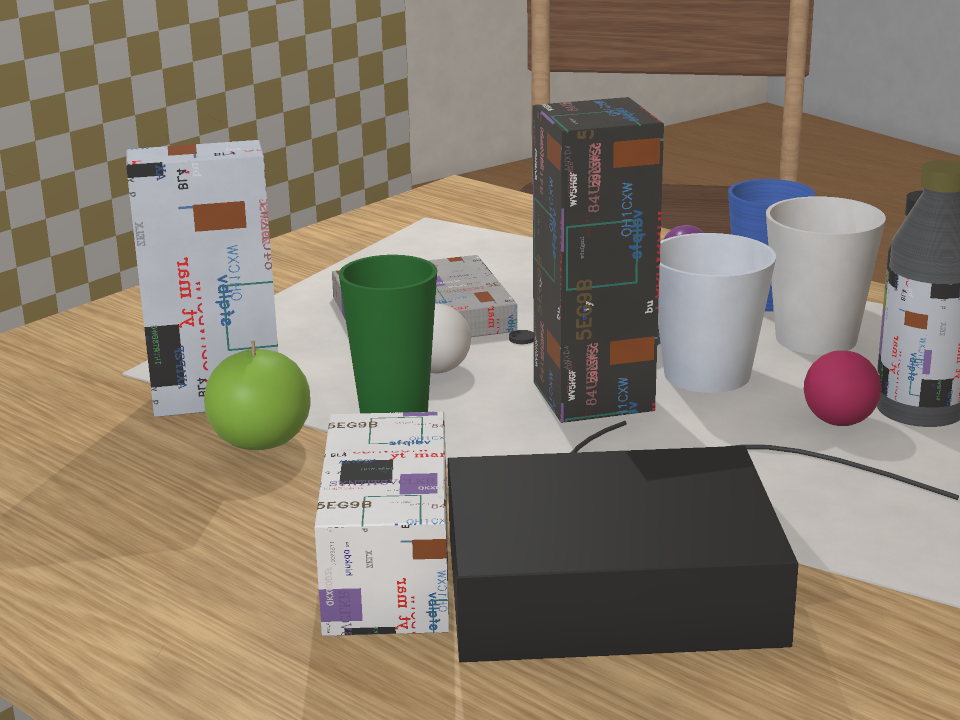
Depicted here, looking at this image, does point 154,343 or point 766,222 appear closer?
point 154,343

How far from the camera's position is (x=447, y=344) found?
3.846ft

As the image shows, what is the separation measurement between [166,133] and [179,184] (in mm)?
400

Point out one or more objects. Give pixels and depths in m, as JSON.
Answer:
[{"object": "box", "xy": [200, 263], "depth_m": 1.101}]

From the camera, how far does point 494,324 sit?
1264 mm

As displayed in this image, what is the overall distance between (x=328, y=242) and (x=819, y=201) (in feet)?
1.526

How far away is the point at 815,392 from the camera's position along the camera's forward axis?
109.0 cm

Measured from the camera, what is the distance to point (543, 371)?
1150 mm

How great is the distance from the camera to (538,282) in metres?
1.136

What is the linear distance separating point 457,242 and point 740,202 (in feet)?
0.989

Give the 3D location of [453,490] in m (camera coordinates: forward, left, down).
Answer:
(0.922, 0.015, 0.075)

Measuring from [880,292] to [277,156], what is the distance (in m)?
0.598

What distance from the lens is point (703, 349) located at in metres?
1.144

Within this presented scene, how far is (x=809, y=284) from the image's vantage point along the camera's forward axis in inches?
46.95

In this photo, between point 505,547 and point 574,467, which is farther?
point 574,467

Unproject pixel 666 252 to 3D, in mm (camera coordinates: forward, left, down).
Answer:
(1182, -138, -79)

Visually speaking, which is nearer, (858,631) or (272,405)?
(858,631)

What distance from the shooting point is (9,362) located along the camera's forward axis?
4.059 ft
